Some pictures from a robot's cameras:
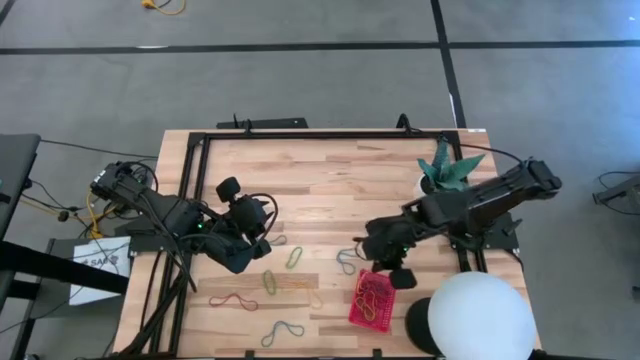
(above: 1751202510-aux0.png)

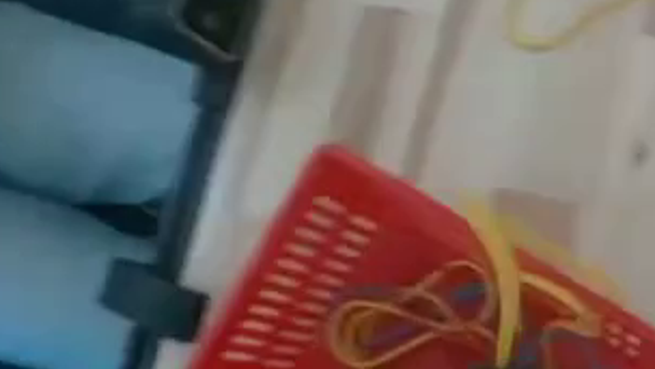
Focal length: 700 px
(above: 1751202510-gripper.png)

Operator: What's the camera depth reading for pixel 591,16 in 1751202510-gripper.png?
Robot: 294 millimetres
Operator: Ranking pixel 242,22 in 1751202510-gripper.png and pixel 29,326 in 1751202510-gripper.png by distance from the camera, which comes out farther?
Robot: pixel 29,326 in 1751202510-gripper.png
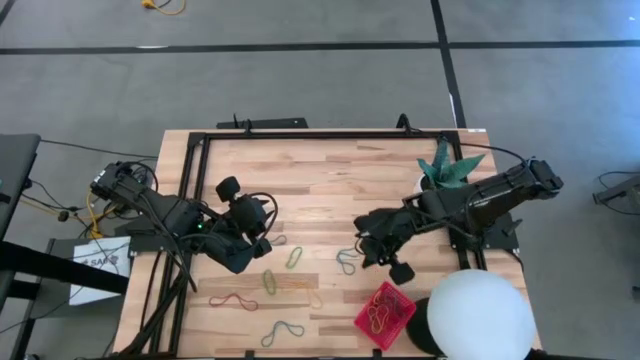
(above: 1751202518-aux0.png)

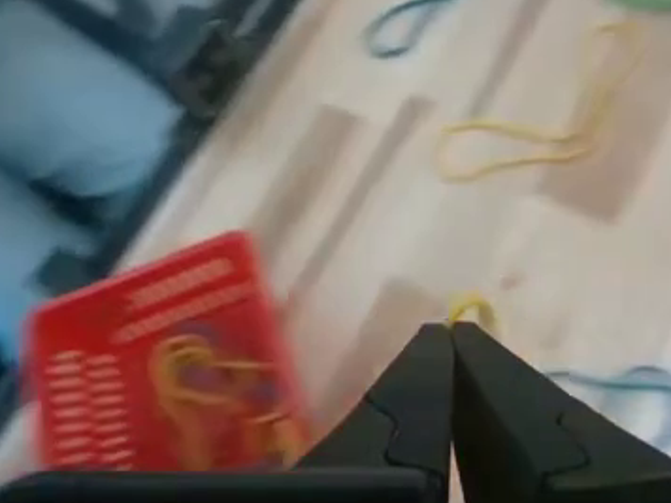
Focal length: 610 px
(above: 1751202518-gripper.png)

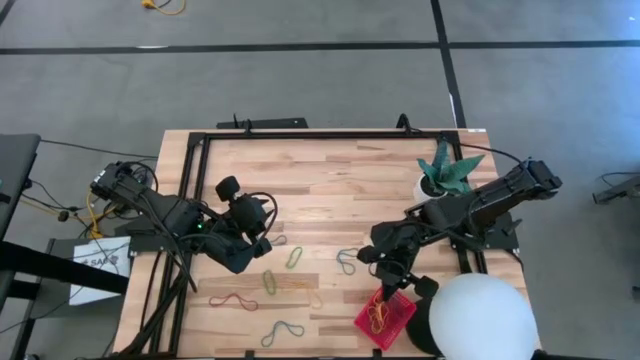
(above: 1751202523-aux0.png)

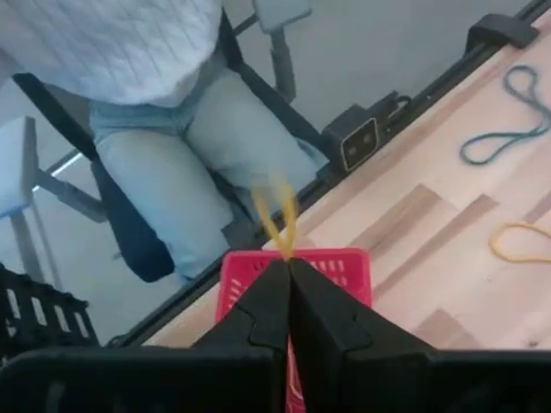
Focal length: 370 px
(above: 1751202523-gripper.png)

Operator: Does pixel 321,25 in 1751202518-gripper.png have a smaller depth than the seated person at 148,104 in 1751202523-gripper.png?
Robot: yes
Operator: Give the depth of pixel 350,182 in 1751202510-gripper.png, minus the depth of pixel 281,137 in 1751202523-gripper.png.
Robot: -450 millimetres
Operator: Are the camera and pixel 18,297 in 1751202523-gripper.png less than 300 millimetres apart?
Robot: no
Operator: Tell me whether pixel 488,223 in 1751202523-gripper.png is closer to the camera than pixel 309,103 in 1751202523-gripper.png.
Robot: yes
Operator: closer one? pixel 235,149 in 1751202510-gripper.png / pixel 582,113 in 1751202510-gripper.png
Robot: pixel 582,113 in 1751202510-gripper.png
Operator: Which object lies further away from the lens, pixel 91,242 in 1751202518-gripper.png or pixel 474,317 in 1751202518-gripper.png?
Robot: pixel 91,242 in 1751202518-gripper.png
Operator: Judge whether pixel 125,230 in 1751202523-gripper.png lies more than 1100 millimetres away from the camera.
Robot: no
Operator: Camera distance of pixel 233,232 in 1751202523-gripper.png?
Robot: 373 millimetres
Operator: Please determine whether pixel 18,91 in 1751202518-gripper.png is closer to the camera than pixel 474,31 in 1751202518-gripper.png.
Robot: no
